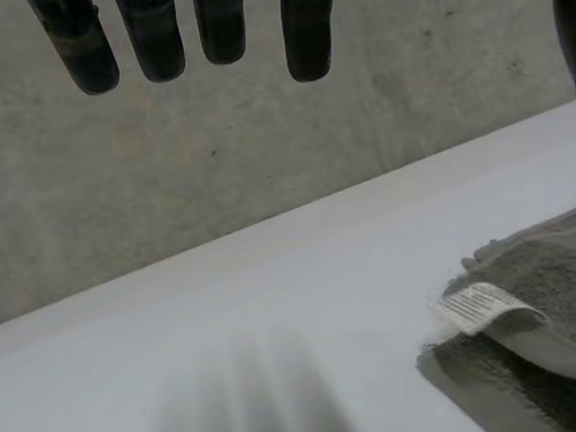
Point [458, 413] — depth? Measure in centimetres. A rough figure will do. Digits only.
22

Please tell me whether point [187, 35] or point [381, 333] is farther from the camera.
point [187, 35]

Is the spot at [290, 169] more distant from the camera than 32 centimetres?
yes

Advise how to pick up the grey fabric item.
Pinch a fold and lift gently

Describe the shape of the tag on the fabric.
A curled rectangular strip

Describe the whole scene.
A smooth white surface crosses the view diagonally, with a plain grey, concrete-like surface beyond it. A grey fabric item with a white printed tag lies at the right edge. Dark gripper fingers reach in from the top, and a soft shadow falls on the white surface near the bottom.

